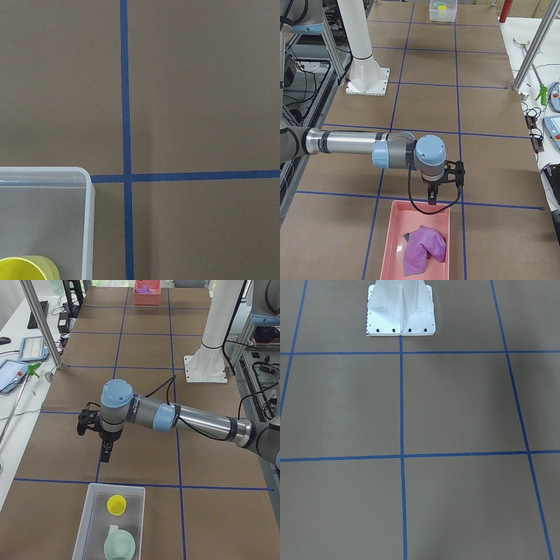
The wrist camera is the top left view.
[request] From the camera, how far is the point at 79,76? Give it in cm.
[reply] Around 47.3cm
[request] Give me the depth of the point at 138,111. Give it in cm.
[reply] Around 46.4cm
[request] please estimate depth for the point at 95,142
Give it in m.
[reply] Around 0.457m
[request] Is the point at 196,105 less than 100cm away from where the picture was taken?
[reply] Yes
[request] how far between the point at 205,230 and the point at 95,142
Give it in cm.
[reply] Around 17.8cm
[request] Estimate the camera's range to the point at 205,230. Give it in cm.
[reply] Around 43.7cm
